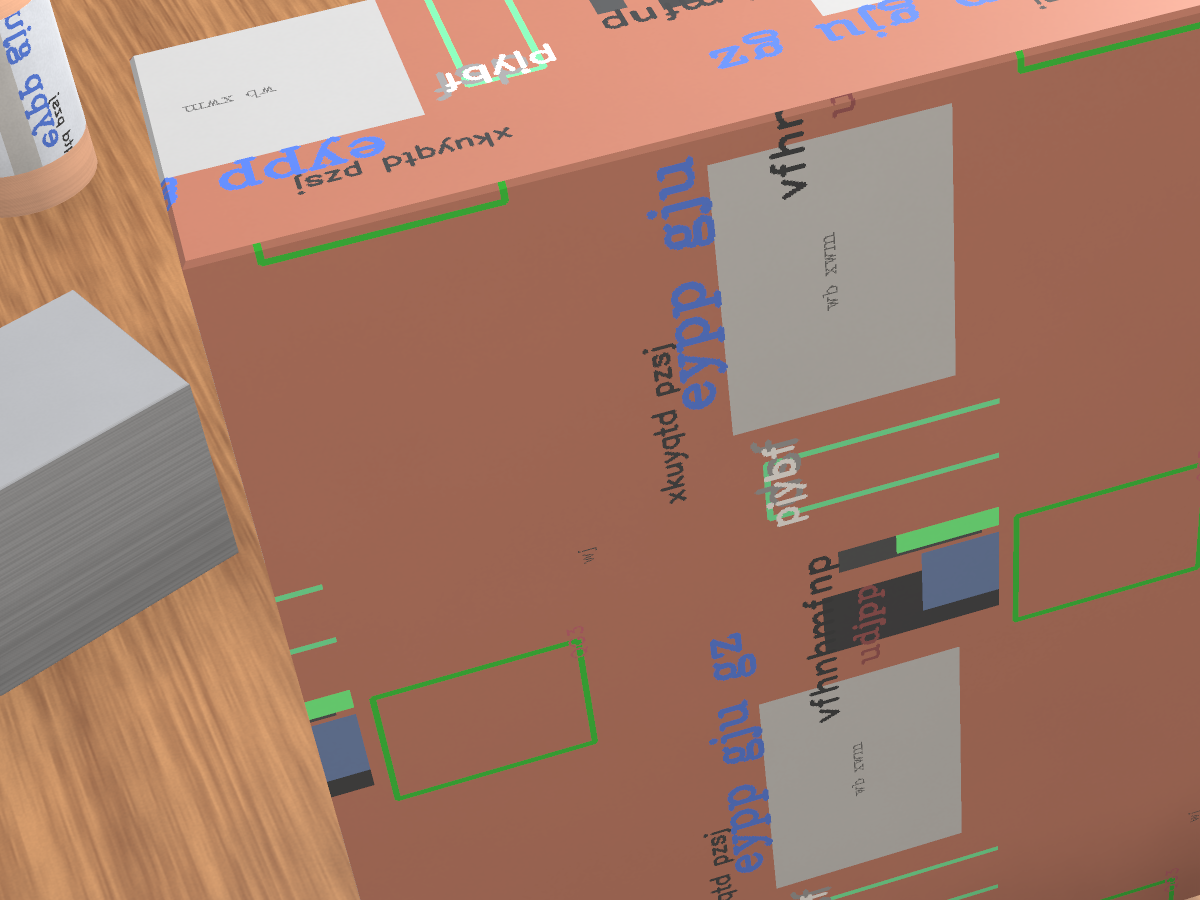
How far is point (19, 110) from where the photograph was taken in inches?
27.67

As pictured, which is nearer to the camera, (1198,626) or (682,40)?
(682,40)

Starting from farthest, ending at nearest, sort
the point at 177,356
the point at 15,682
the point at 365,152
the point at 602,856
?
the point at 177,356 → the point at 15,682 → the point at 602,856 → the point at 365,152

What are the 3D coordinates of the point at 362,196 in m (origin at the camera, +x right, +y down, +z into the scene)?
(-0.034, -0.036, 0.324)

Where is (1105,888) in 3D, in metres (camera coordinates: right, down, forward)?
(0.103, 0.089, 0.467)

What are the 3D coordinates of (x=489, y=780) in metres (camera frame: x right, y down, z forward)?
(-0.019, 0.057, 0.397)

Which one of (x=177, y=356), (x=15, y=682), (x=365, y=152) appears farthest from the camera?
(x=177, y=356)

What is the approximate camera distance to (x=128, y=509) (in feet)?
1.841

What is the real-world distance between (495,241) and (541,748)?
105 millimetres

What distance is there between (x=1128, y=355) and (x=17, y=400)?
29.1 centimetres

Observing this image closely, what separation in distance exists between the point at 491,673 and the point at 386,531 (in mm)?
38

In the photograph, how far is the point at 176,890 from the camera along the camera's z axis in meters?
0.510

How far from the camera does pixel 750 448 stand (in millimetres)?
366

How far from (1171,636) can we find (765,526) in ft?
0.306

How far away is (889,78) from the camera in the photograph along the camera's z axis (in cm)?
33.2

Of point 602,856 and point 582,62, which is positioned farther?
point 602,856

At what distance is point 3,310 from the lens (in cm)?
68.7

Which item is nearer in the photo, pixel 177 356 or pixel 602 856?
pixel 602 856

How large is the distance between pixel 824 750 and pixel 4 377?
25.0 centimetres

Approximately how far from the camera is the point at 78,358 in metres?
0.568

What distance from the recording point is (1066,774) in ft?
1.444

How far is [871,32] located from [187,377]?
13.75 inches

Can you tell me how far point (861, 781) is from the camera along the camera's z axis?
1.393 feet
